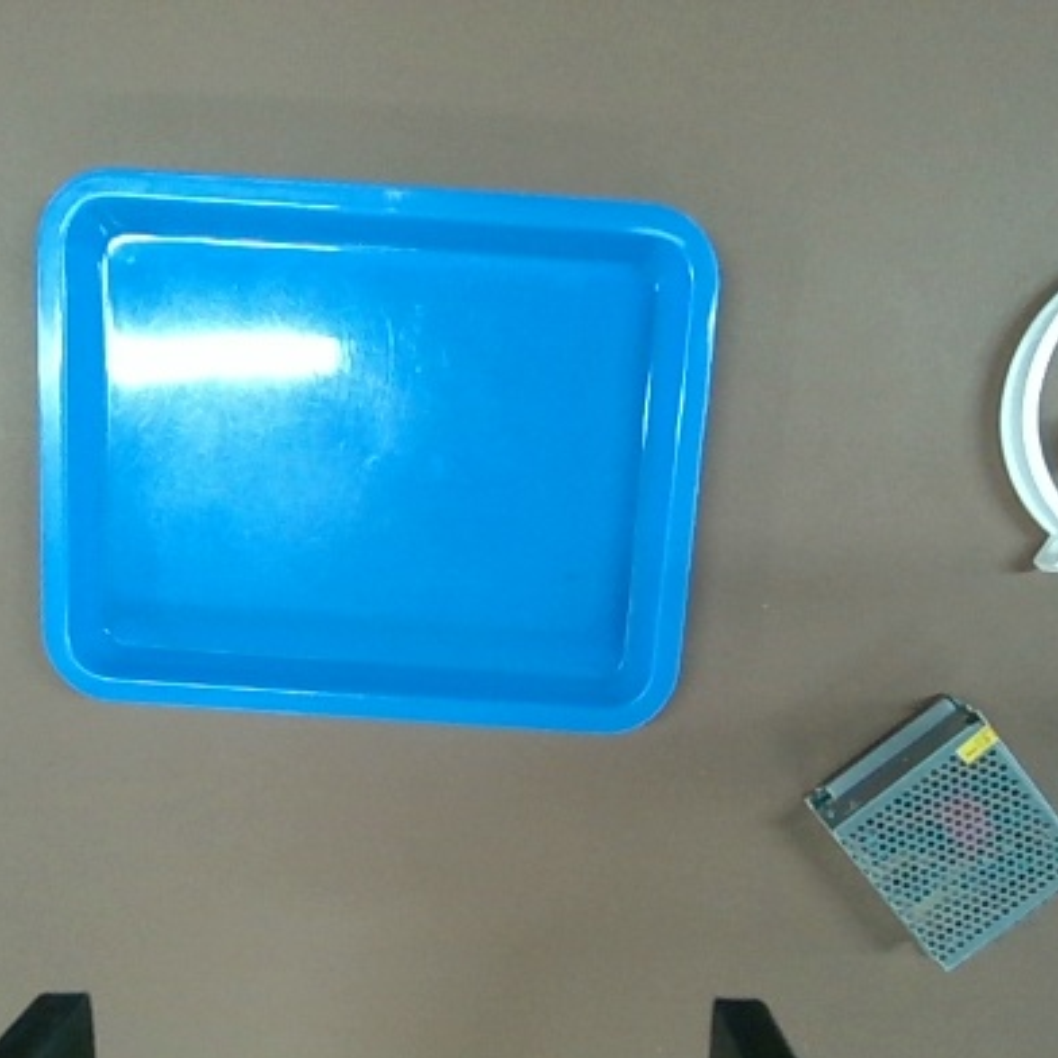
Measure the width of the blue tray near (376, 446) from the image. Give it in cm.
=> Around 33.6 centimetres, I'd say.
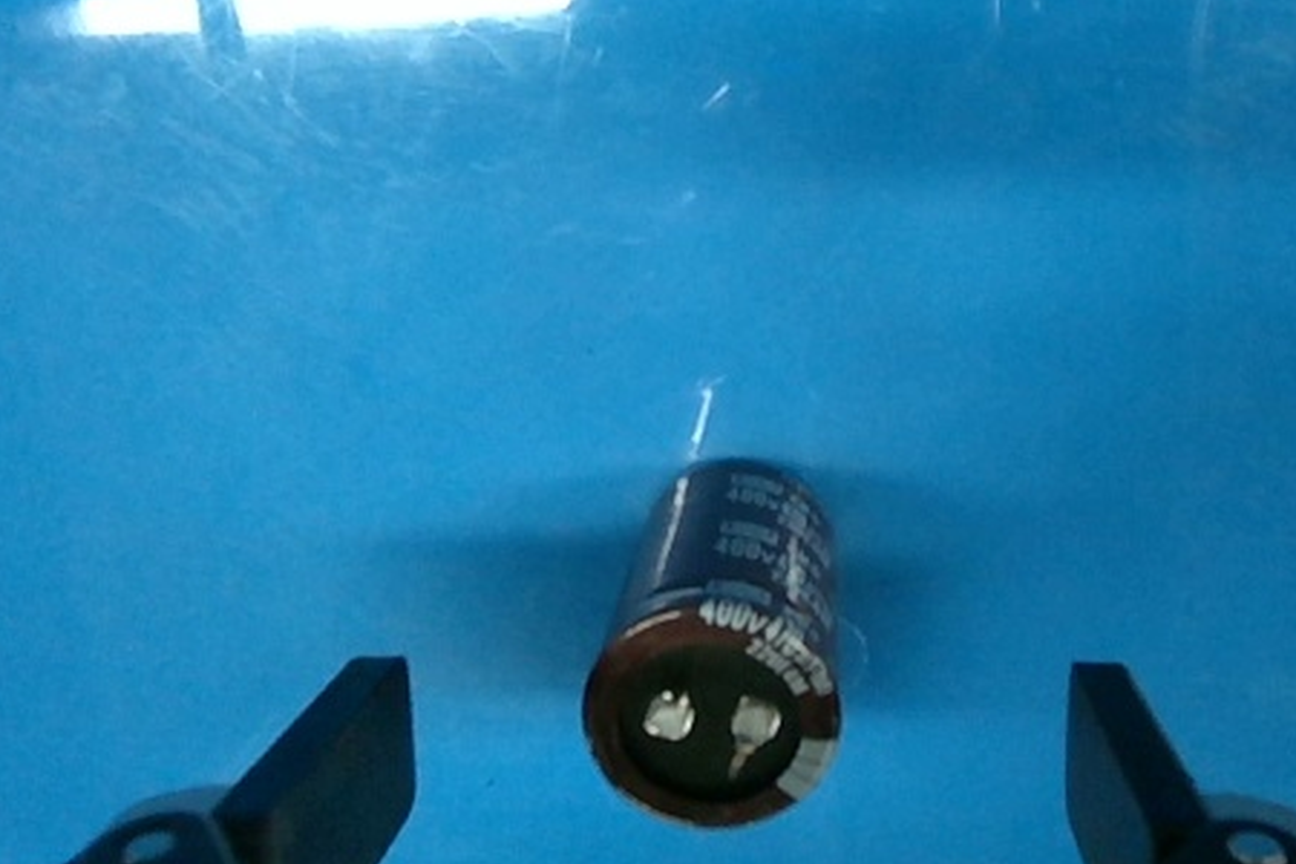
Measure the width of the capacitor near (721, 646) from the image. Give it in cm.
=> Around 2.8 centimetres, I'd say.
